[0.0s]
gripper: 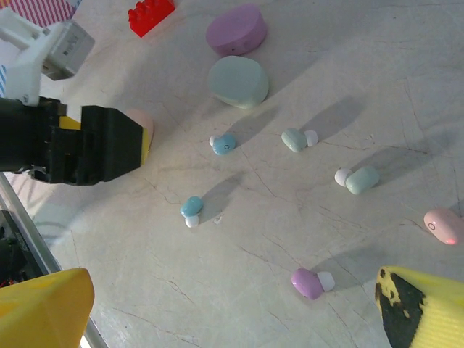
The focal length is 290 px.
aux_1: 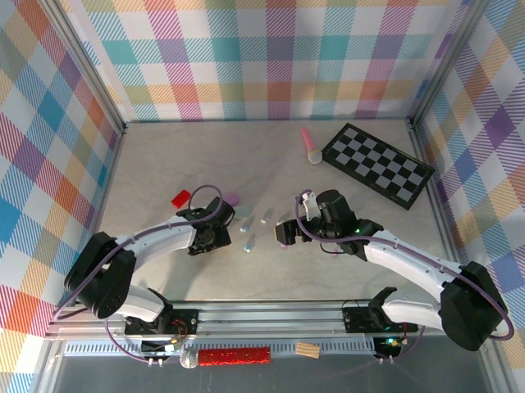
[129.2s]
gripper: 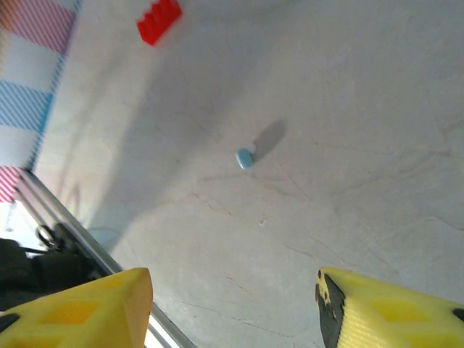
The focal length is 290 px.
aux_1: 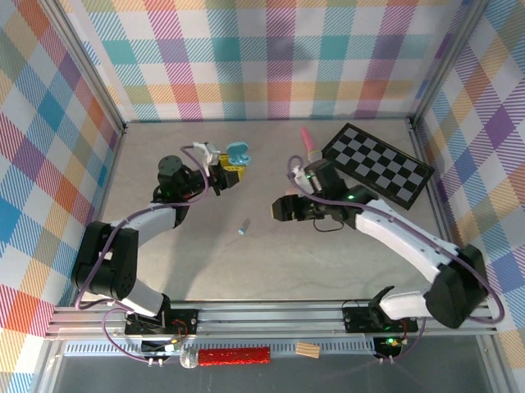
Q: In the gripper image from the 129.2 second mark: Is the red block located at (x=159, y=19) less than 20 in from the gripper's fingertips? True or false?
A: True
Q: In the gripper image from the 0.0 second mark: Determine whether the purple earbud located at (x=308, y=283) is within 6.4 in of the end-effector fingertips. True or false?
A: True
